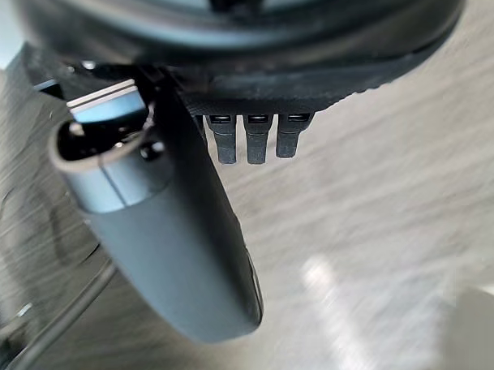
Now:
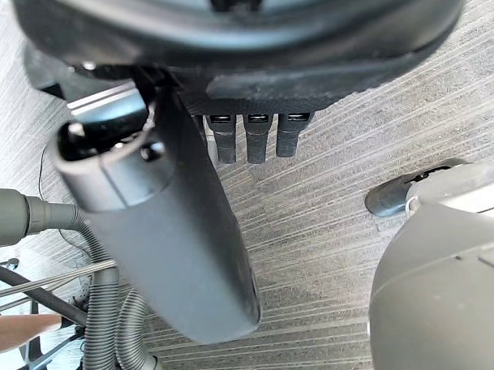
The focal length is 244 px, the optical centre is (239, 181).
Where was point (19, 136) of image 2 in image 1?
out of view
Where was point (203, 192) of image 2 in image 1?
on the gripper
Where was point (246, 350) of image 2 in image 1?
out of view
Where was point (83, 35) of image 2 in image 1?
on the gripper
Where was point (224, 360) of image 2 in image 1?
out of view
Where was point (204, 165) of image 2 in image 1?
on the gripper
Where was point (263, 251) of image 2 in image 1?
hidden
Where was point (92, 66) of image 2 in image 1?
on the gripper
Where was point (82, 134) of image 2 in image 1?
on the gripper
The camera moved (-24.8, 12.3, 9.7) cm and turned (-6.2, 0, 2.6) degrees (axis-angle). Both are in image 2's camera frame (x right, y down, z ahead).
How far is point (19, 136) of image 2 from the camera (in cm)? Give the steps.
In image 1: out of view, so can't triangulate
Estimated depth: about 119.5 cm
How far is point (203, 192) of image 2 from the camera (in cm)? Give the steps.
In image 1: it moves with the camera, so can't triangulate
Estimated depth: about 6.3 cm
